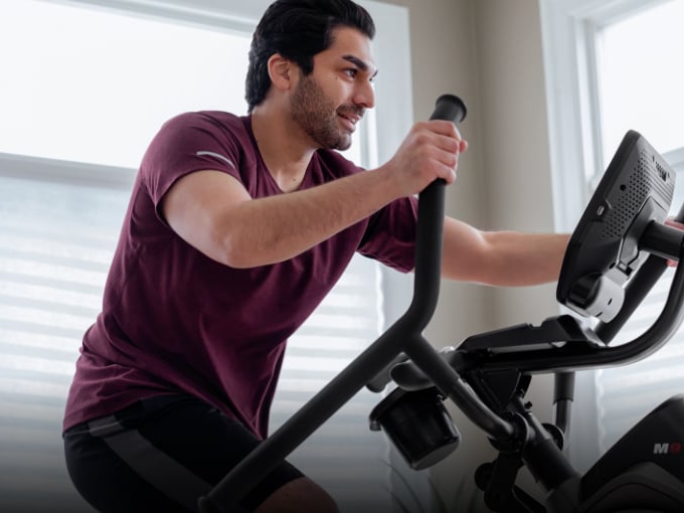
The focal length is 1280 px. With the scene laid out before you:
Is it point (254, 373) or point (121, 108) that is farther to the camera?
point (121, 108)

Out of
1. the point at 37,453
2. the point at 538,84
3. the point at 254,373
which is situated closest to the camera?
the point at 254,373

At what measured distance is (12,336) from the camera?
341 cm

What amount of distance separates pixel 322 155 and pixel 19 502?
5.44 ft

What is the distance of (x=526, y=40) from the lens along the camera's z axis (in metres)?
4.17

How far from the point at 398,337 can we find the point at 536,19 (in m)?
2.90

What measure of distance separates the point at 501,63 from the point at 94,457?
2.82 meters

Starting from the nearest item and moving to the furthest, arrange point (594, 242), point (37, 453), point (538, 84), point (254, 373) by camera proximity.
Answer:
point (594, 242) < point (254, 373) < point (37, 453) < point (538, 84)

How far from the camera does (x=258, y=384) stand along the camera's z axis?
76.7 inches

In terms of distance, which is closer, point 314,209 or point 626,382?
point 314,209

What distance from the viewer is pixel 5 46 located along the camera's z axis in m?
3.62

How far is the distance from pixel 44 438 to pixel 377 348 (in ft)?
7.16

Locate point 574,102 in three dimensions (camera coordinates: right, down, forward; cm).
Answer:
(74, -49, 402)

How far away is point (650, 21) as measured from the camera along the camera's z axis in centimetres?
391

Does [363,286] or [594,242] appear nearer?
[594,242]

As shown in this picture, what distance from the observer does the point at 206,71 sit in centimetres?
393

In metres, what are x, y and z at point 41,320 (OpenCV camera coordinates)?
(-0.79, 0.17, 3.45)

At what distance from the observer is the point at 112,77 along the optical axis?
3.76 meters

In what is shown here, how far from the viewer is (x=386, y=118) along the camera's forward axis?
4.10m

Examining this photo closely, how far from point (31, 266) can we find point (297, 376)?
83cm

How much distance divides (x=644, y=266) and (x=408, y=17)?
2748 millimetres

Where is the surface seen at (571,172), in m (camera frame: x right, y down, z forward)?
(0.72, -0.26, 3.97)

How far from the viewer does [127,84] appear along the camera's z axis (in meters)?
3.78
